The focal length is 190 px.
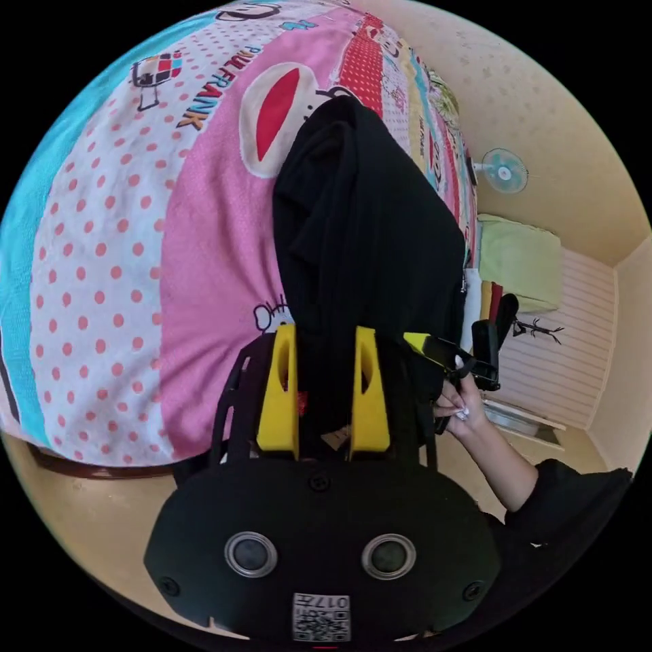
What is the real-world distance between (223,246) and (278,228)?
4.9 centimetres

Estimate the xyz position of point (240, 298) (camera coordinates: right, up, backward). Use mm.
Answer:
(-71, 28, -143)

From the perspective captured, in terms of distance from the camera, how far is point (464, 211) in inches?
30.16

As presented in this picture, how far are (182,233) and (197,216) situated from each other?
0.055 ft

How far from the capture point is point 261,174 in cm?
12.9

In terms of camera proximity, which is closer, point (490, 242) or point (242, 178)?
point (242, 178)

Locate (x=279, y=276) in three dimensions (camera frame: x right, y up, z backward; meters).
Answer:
(-0.044, 0.051, -0.162)

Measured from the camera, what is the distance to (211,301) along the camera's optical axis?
0.128 metres

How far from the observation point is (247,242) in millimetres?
138

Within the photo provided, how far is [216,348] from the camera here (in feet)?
0.446

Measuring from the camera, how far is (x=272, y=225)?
14.8 centimetres

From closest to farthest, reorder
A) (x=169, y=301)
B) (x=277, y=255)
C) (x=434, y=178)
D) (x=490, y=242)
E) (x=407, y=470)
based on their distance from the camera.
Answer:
1. (x=407, y=470)
2. (x=169, y=301)
3. (x=277, y=255)
4. (x=434, y=178)
5. (x=490, y=242)

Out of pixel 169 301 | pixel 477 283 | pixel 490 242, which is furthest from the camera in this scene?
pixel 490 242

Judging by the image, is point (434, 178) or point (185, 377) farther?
point (434, 178)

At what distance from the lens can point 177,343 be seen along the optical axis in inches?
4.58

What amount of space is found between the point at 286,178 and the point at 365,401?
0.601 feet

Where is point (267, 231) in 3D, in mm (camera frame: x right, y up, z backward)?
(-53, 88, -146)

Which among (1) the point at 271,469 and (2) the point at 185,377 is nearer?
(1) the point at 271,469

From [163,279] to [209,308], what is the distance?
0.042 meters

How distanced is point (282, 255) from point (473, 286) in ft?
2.647

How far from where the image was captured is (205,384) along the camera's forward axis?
0.135 metres

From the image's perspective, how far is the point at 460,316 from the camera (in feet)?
2.194

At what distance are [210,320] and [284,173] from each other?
142 millimetres
